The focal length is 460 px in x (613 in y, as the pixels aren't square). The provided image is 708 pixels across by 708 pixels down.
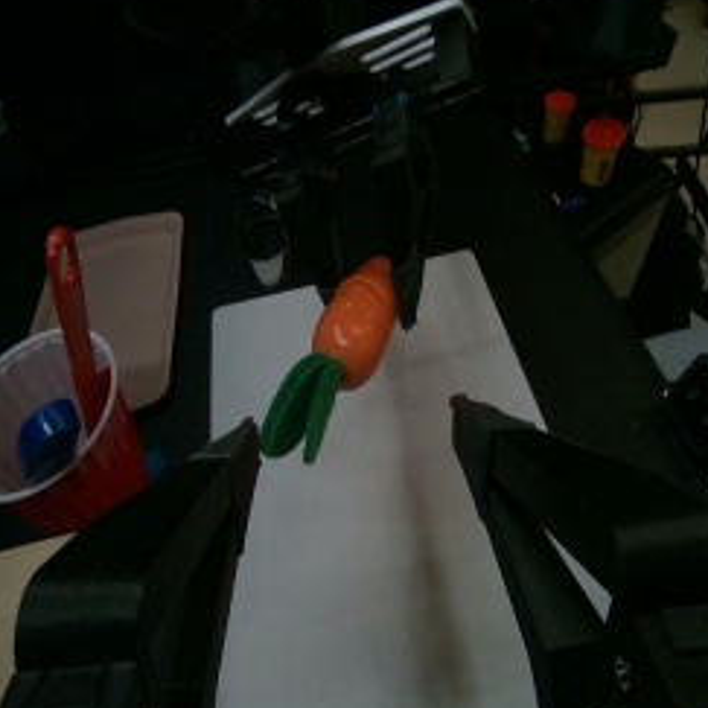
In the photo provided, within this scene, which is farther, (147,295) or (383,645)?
(147,295)

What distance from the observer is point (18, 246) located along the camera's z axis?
0.558m

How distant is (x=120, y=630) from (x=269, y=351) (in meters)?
0.381

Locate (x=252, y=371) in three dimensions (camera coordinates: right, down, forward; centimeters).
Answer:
(-9.7, 1.3, 43.3)

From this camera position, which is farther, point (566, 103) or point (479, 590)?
point (566, 103)

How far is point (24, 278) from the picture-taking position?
52.8cm

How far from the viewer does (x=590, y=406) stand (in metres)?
0.391

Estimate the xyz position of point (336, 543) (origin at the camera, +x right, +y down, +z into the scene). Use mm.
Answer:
(-13, 108, 346)

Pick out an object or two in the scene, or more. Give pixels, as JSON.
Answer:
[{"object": "carrot leaf", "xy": [304, 406]}]

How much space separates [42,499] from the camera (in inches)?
10.58

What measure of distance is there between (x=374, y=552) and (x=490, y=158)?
0.406m

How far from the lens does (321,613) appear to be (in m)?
0.321

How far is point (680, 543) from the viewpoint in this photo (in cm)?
7.3

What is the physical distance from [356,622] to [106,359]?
218 millimetres

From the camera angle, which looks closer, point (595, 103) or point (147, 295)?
point (147, 295)

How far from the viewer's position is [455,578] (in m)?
0.327

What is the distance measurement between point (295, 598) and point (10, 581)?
17.2 centimetres

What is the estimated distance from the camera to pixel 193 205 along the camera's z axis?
0.571 m
